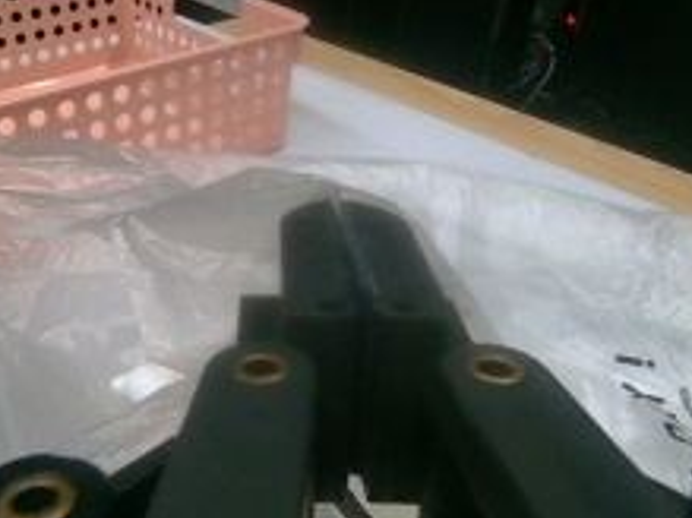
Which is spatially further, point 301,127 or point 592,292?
point 301,127

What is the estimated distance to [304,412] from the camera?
0.065 meters

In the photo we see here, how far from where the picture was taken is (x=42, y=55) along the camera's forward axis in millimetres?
491

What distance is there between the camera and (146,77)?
33.8 cm

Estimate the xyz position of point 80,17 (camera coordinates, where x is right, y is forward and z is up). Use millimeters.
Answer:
(-201, 499, 184)

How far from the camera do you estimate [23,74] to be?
0.486 meters

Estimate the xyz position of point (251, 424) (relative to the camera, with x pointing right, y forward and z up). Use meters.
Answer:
(-0.009, 0.063, -0.015)

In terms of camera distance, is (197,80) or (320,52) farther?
(320,52)

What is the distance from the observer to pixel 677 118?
166.8 centimetres

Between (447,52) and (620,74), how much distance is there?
0.517 m

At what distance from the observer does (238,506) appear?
5.3 cm

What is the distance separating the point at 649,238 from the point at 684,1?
1493 millimetres

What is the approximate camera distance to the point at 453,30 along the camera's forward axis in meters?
1.487

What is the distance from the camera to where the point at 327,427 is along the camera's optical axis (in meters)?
0.081

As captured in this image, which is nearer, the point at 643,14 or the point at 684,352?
the point at 684,352

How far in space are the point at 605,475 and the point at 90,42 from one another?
54.0cm

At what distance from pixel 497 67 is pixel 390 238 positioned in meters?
1.719
